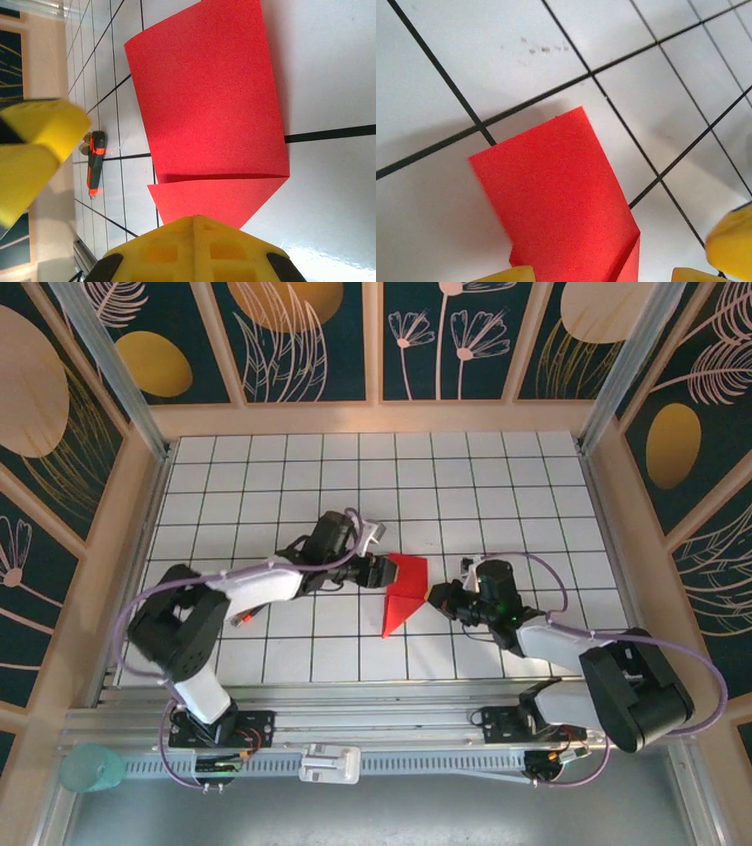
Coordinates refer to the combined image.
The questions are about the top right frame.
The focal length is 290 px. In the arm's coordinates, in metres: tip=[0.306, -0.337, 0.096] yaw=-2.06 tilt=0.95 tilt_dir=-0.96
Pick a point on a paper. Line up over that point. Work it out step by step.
Paper: pixel (563, 218)
Spot straight below the gripper: (539, 281)
Gap right in the image: about 0.011 m
Gap up in the image: about 0.032 m
Image right, in the arm's axes = (cos(yaw), sin(yaw)) = (cos(-2.06), sin(-2.06)) = (-0.470, -0.883)
Image up, in the arm's axes = (-sin(yaw), cos(yaw)) = (0.883, -0.470)
Move = gap right * image right + gap up * image up = 0.011 * (-0.470, -0.883) + 0.032 * (0.883, -0.470) = (0.023, -0.025) m
Goal = tip + move = (0.306, -0.337) + (0.023, -0.025) = (0.329, -0.362) m
Distance to move = sqrt(0.023^2 + (-0.025)^2) = 0.034 m
Lined up already (within 0.02 m)? 0.034 >= 0.02, so no
